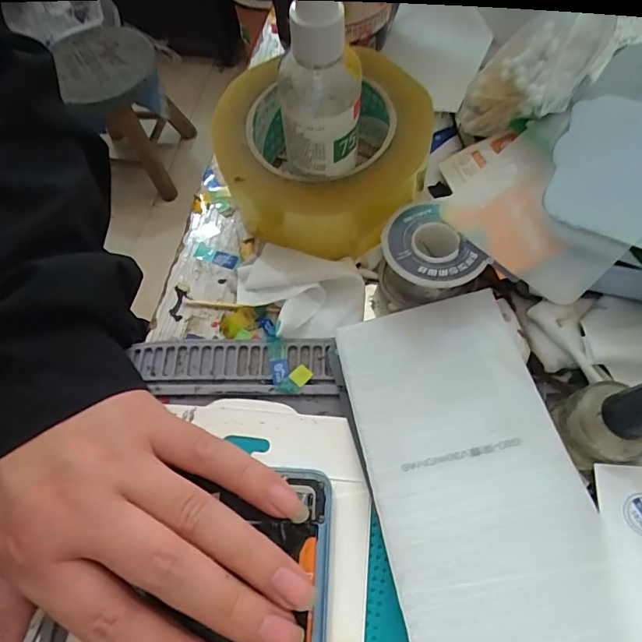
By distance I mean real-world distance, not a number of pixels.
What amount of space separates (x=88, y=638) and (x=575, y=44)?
31.8cm

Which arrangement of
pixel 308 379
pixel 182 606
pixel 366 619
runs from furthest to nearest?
pixel 308 379, pixel 366 619, pixel 182 606

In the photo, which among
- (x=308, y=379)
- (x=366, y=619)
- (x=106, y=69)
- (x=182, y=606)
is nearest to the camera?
(x=182, y=606)

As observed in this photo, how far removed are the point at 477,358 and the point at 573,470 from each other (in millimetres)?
61

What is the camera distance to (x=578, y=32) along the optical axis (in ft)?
0.698

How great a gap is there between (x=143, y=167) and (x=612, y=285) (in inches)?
46.11

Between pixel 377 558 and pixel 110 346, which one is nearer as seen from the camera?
pixel 377 558

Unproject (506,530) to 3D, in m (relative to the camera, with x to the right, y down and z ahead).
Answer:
(0.072, 0.081, 0.182)

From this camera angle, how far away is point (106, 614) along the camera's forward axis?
0.169m

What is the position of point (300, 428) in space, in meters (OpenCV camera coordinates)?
(-0.010, 0.051, 0.223)

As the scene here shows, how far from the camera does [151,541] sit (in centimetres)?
17.3

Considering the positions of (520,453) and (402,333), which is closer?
(520,453)

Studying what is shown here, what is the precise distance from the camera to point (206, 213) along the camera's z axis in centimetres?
29.1

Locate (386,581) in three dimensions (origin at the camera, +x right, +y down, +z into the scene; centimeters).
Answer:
(2.7, 10.9, 19.6)

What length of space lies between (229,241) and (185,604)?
192mm

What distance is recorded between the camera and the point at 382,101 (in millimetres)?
262

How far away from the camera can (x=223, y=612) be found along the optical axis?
170 mm

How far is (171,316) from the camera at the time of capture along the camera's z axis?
0.866 ft

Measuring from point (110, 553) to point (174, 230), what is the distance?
1163mm

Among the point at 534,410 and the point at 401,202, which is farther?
the point at 401,202

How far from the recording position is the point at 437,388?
218 millimetres

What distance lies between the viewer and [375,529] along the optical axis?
0.203 meters

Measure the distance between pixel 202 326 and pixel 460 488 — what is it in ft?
0.514
